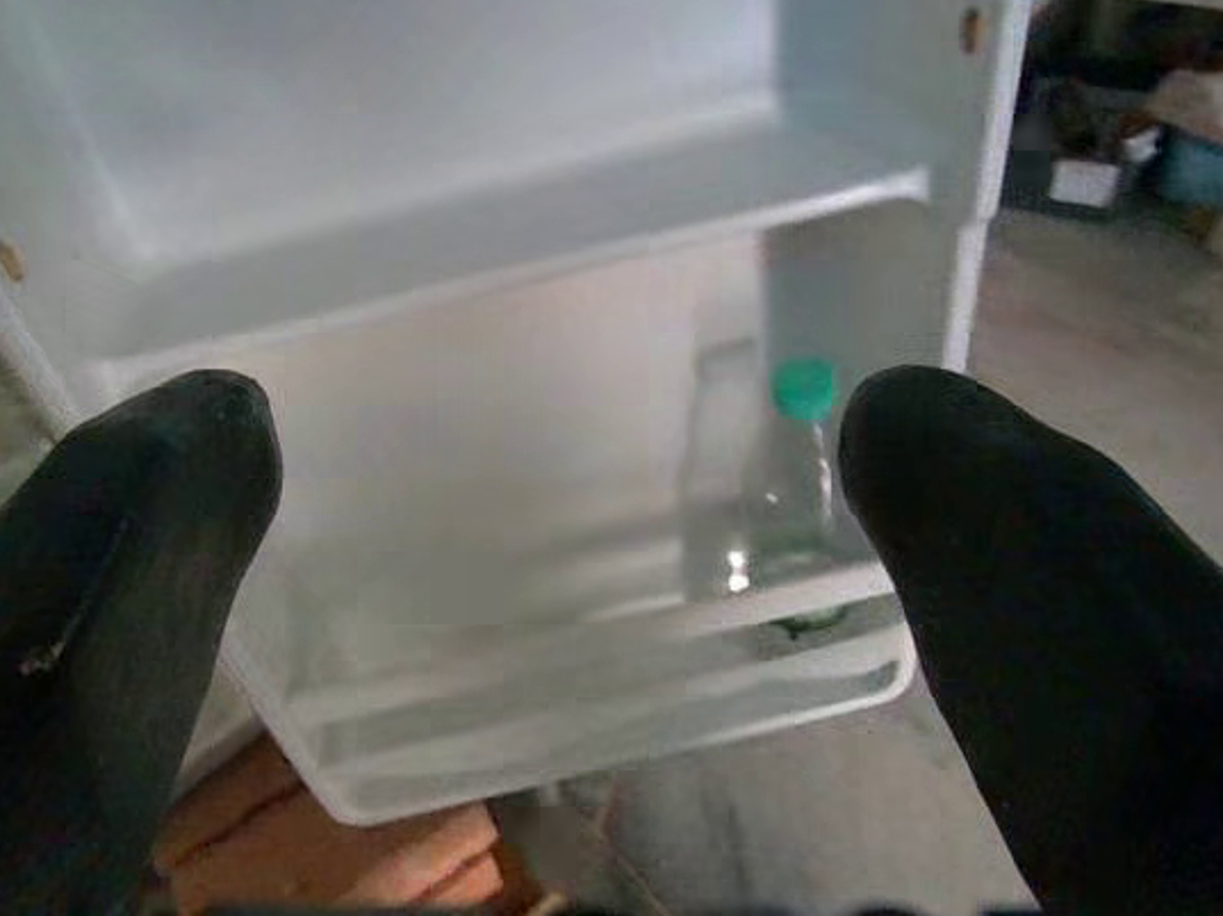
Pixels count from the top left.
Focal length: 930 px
Find the true width of the green cap.
1.1 in
Distance of the green cap from the lens?
16.9 in
